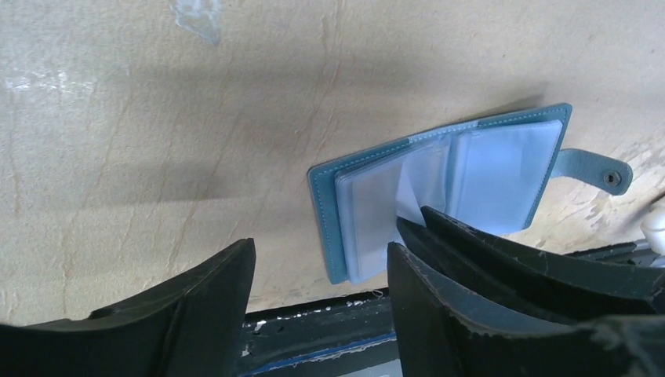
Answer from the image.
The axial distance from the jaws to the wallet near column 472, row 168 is 6.8 cm.
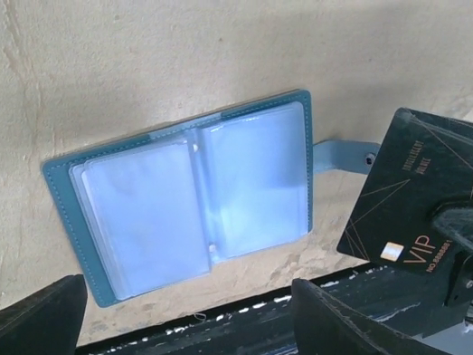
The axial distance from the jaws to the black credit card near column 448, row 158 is 5.2 cm.
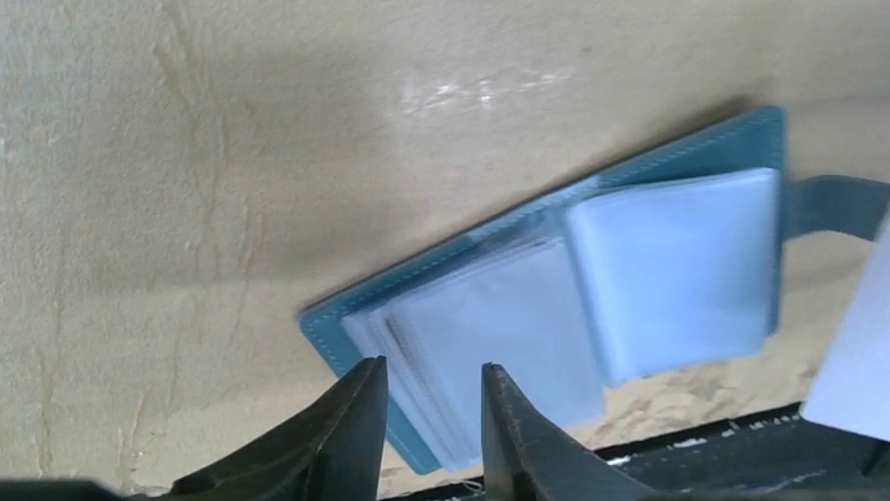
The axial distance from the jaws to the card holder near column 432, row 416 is 1.8 cm.
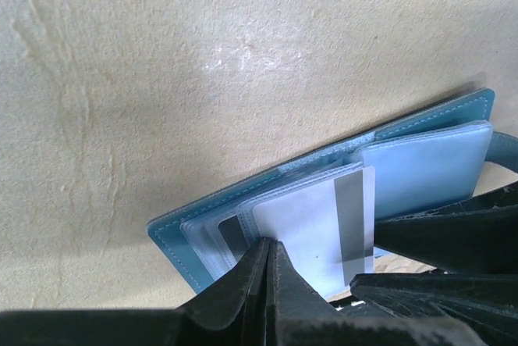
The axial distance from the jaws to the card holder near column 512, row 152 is 5.5 cm.
